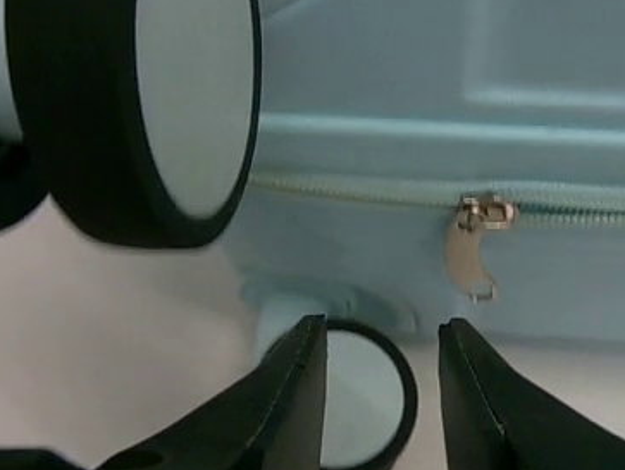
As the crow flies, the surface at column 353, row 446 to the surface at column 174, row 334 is 109 mm.
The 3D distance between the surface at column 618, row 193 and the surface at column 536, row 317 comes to 90 mm.
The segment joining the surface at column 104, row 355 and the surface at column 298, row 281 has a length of 104 mm.
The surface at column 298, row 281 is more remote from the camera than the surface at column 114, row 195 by 144 mm.
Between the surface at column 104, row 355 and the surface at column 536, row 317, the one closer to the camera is the surface at column 536, row 317.
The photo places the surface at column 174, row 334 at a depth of 291 mm.
